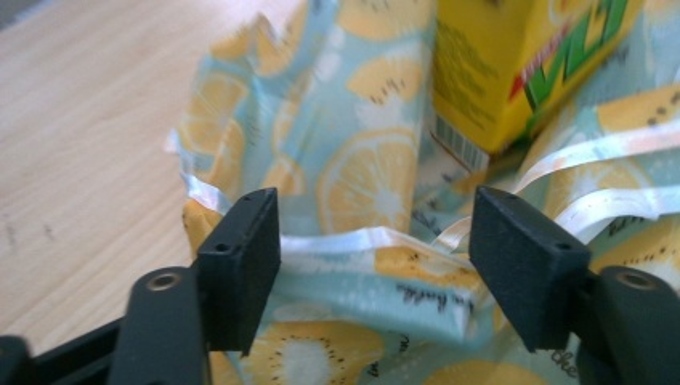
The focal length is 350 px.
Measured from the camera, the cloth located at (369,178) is 13.1 centimetres away.
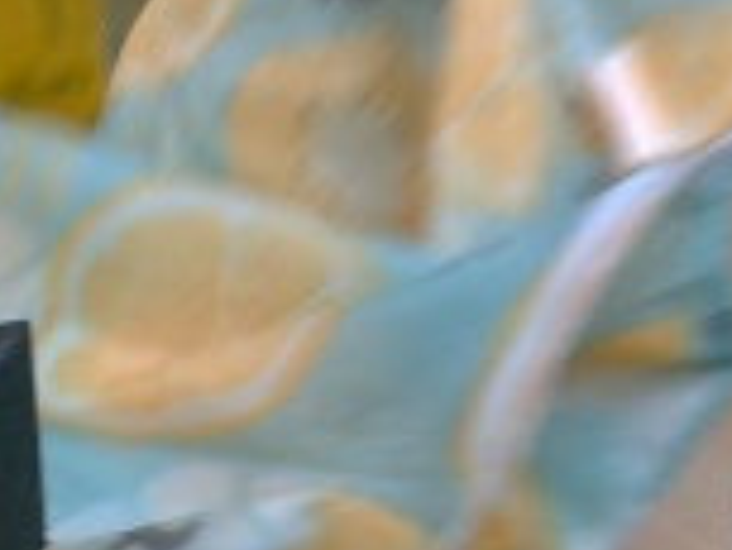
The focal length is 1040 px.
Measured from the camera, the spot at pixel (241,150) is 21.8 centimetres away.
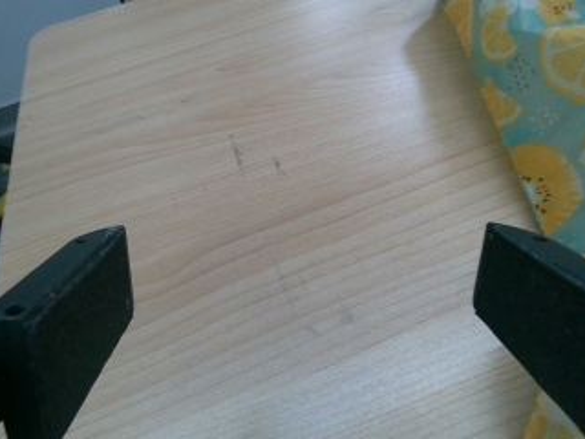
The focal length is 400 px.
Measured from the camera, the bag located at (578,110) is 17.9 centimetres away.
